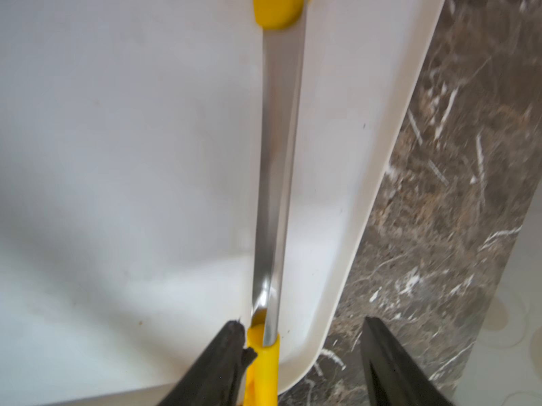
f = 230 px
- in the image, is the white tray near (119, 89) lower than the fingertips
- No.
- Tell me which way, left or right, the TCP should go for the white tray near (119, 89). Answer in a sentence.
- With the gripper as reference, the white tray near (119, 89) sits to the left.
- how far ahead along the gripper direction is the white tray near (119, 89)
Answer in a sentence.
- Along the gripper's pointing direction, the white tray near (119, 89) lies ahead of the fingertips by 3.2 centimeters.
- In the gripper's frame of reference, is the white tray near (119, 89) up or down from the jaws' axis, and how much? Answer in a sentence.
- For the arm to point straight at the white tray near (119, 89), its up/down shift in the tool frame is 8.5 centimeters up.
